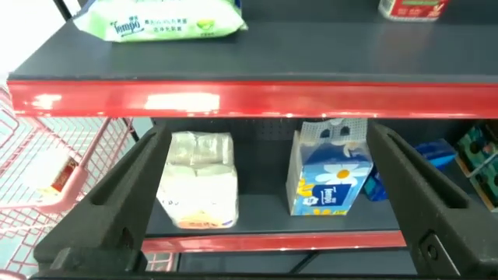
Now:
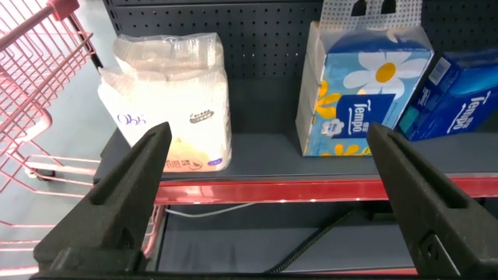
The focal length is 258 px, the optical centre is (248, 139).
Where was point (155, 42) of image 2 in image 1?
[184, 138]
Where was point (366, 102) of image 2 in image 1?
[332, 188]
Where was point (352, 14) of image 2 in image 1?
[320, 137]
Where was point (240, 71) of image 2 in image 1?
[244, 137]
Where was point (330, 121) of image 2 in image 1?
[308, 197]
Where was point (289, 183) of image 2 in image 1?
[279, 237]
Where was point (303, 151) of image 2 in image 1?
[291, 212]
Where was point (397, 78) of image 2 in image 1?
[351, 176]
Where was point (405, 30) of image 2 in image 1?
[355, 146]
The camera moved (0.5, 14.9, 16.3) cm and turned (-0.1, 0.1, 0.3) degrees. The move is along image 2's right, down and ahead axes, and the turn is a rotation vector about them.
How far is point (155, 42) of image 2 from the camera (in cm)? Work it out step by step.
In image 1: (184, 138)
Lens distortion: small
With the camera's turn undone = (184, 138) rotated by (0.1, -0.1, -0.3) degrees = (184, 138)
Parallax in y = 138 - 42 = 96 px
Pixels from centre = 138 - 139 = -1 px
Depth = (focal length * move down - pixels from centre * move ahead) / parallax = (258 * 14.9 - (-1) * 16.3) / 96 = (3844.2 - (-16.3)) / 96 = 3860.5 / 96 = 40.2 cm
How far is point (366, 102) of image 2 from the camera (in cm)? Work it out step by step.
In image 1: (332, 188)
Lens distortion: small
With the camera's turn undone = (332, 188) rotated by (0.1, -0.1, -0.3) degrees = (332, 187)
Parallax in y = 187 - 102 = 85 px
Pixels from centre = 187 - 139 = 48 px
Depth = (focal length * move down - pixels from centre * move ahead) / parallax = (258 * 14.9 - 48 * 16.3) / 85 = (3844.2 - 782.4) / 85 = 3061.8 / 85 = 36.0 cm
